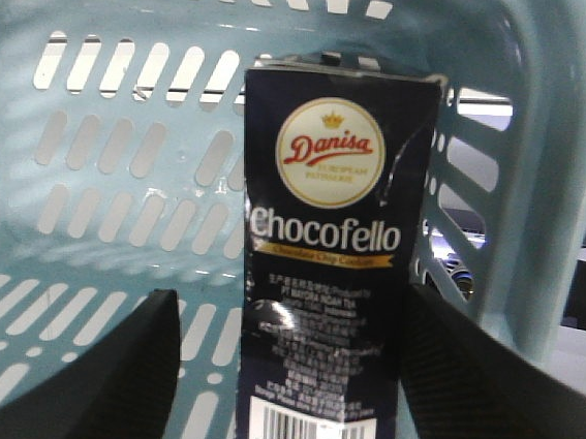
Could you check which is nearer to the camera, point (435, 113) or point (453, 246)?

point (435, 113)

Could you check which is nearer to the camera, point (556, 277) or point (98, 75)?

point (556, 277)

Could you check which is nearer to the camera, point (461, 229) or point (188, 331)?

point (461, 229)

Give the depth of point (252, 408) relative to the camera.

12.8 centimeters

